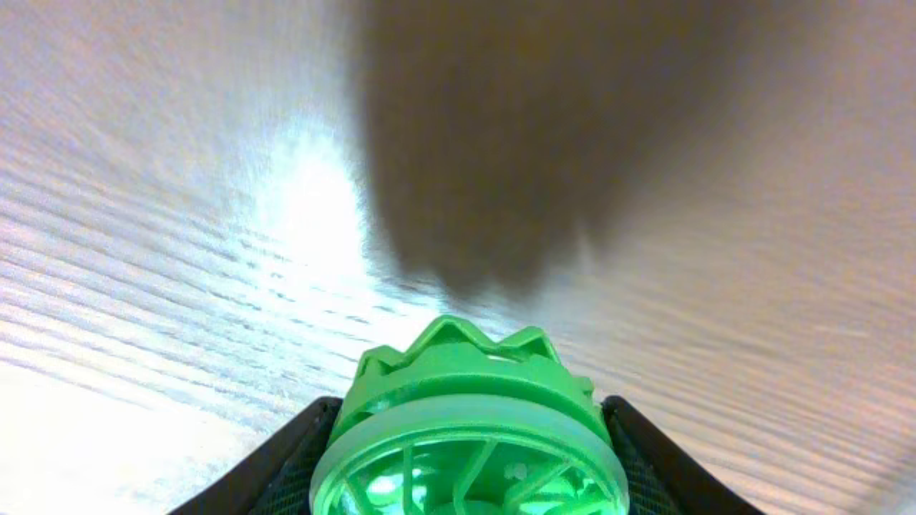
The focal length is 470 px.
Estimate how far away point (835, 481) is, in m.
0.165
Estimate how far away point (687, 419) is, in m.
0.149
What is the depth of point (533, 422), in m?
0.066
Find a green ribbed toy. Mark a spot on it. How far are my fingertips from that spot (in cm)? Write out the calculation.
Where the fingertips would meet: at (456, 423), depth ≈ 9.5 cm
Green ribbed toy: at (468, 437), depth ≈ 6.3 cm
Ahead = object depth - fingertip depth = 6.3 - 9.5 = -3.2 cm
Right of the fingertips ≈ 0.2 cm
Down from the fingertips ≈ -0.9 cm
Distance = sqrt(ahead^2 + right^2 + down^2) = sqrt((-3.2)^2 + 0.2^2 + (-0.9)^2) = 3.3 cm
